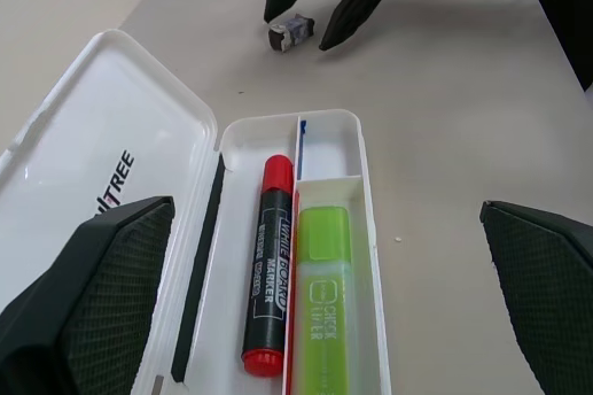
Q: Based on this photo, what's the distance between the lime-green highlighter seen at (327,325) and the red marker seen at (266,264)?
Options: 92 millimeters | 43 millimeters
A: 43 millimeters
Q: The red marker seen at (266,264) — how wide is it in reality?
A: 18 millimeters
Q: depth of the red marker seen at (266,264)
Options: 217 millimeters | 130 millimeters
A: 217 millimeters
